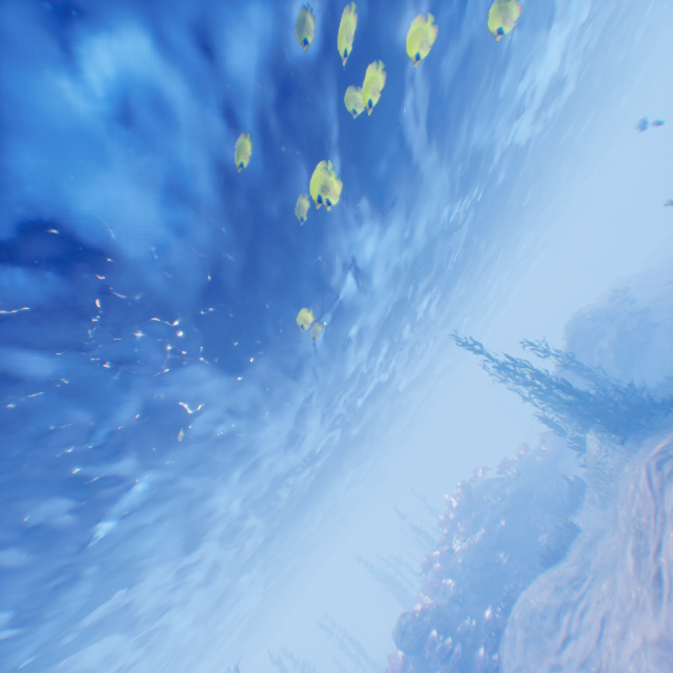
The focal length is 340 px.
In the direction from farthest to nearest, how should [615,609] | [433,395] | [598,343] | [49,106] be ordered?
[433,395] → [598,343] → [615,609] → [49,106]

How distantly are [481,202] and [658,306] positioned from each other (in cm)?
1181

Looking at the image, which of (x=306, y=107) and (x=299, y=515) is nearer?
(x=306, y=107)

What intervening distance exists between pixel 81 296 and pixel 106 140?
9.46ft

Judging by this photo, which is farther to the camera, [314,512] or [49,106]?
[314,512]

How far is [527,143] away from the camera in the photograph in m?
21.7

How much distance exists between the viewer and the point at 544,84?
1858 centimetres

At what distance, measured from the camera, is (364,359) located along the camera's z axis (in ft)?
66.1

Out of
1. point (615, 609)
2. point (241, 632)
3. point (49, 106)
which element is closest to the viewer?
point (49, 106)

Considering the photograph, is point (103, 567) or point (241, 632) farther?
point (241, 632)

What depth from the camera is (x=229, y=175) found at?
752 cm

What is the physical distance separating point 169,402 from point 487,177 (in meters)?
20.1

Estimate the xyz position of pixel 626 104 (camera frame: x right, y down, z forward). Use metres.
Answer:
(36.64, -29.33, 42.56)

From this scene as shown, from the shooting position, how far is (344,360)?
58.9ft

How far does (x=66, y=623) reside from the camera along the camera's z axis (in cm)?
1178

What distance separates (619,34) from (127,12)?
34930 mm

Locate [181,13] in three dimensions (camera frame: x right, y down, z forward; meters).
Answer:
(-2.50, -5.21, 5.43)

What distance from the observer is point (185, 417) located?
10.8 meters

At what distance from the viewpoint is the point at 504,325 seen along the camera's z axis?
77312 mm

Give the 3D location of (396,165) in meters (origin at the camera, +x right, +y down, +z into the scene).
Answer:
(2.18, -6.17, 12.15)

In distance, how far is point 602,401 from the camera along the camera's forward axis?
41.6ft

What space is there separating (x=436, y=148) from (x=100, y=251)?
12.7m

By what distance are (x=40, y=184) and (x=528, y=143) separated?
25.9 m
